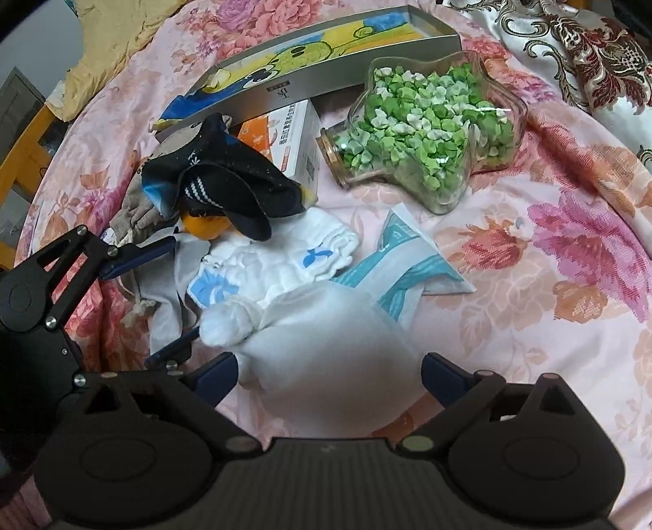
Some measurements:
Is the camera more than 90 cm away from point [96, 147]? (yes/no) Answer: no
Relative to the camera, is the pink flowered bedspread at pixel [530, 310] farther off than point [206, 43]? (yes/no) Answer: no
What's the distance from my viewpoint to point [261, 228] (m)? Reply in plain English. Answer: The distance between the lens and point [261, 228] is 0.157 m.
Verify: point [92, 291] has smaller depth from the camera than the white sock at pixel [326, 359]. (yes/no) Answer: no
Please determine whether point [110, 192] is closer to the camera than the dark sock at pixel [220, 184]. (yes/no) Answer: no
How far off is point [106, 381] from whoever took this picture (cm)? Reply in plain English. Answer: In camera coordinates, point [106, 381] has a depth of 6.9 cm.
